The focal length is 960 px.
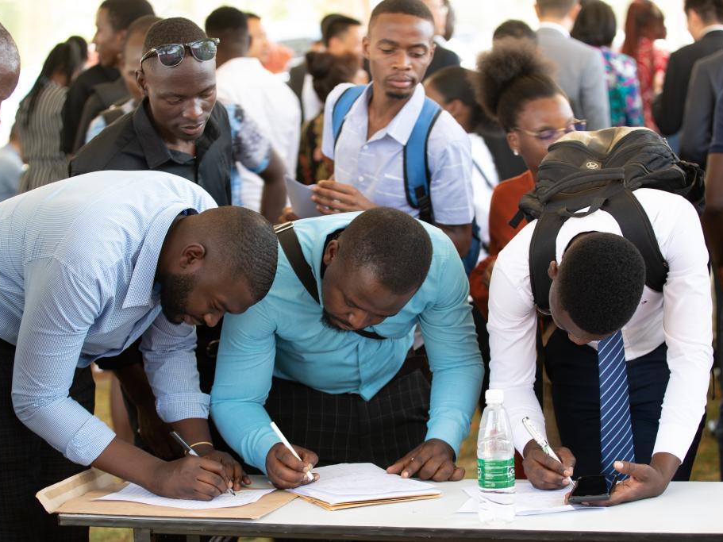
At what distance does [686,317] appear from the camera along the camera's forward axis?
7.51 feet

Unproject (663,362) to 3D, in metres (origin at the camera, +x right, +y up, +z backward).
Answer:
(0.79, -0.24, -2.51)

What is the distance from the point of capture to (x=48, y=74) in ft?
17.1

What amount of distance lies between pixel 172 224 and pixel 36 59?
839 centimetres

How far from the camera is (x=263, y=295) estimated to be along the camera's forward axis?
2.30m

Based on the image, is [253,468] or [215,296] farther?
[253,468]

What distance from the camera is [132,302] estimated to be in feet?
7.41

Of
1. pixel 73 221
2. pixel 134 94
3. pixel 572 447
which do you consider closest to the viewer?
pixel 73 221

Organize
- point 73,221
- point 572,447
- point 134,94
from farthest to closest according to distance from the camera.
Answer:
point 134,94 → point 572,447 → point 73,221

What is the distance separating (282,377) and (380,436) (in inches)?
13.3

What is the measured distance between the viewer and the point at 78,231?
2150 mm

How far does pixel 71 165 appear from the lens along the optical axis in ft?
9.60

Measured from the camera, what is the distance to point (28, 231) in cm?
225

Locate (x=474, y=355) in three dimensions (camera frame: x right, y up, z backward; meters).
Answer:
(0.32, -0.24, -2.70)

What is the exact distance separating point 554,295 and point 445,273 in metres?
0.50

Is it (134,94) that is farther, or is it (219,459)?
(134,94)

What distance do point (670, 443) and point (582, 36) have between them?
356 centimetres

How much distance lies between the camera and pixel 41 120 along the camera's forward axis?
5048 mm

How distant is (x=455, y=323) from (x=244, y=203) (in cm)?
205

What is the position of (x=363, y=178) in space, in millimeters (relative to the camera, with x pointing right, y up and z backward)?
(8, 313, -3264)

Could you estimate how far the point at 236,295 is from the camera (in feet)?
7.28

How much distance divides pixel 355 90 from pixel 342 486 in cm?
164

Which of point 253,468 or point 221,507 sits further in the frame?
point 253,468
